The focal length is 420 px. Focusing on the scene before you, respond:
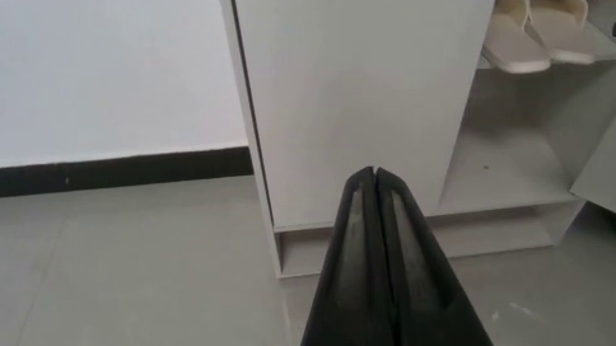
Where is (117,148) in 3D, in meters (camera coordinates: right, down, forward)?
(-0.311, -0.040, 0.711)

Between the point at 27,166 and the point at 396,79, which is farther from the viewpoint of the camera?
the point at 27,166

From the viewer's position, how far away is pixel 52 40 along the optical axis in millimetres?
594

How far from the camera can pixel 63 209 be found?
0.727 meters

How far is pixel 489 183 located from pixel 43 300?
66.7cm

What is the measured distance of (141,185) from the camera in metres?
0.751

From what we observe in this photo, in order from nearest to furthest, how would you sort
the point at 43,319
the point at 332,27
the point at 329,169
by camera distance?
the point at 332,27 → the point at 329,169 → the point at 43,319

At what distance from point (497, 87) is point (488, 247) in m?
0.271

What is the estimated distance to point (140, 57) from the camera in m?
0.616

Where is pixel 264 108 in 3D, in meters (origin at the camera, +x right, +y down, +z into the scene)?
(-0.041, -0.060, 0.401)

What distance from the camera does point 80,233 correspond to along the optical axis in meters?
0.694

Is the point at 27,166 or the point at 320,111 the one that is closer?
the point at 320,111

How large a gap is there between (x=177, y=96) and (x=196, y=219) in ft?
0.651

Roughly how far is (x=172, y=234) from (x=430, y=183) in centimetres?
42.0

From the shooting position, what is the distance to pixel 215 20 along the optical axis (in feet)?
1.930

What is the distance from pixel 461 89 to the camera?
0.408 m

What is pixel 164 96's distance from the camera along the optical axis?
65.7 cm

